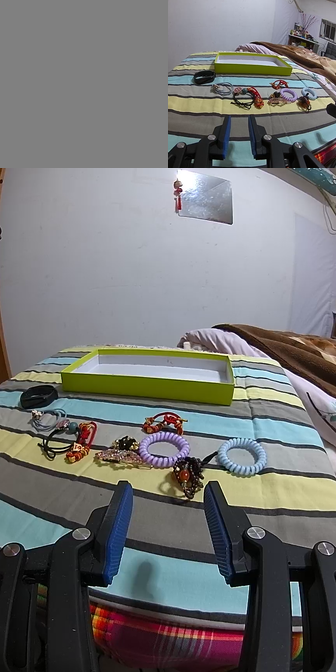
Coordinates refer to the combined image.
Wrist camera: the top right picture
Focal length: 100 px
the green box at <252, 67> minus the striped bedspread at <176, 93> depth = 0.124 m
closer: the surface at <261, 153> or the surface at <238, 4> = the surface at <261, 153>
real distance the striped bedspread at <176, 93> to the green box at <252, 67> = 0.237 m
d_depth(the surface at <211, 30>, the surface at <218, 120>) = 0.991 m
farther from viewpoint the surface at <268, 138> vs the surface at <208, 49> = the surface at <208, 49>
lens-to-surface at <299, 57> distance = 0.783 m
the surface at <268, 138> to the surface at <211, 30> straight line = 1.429 m
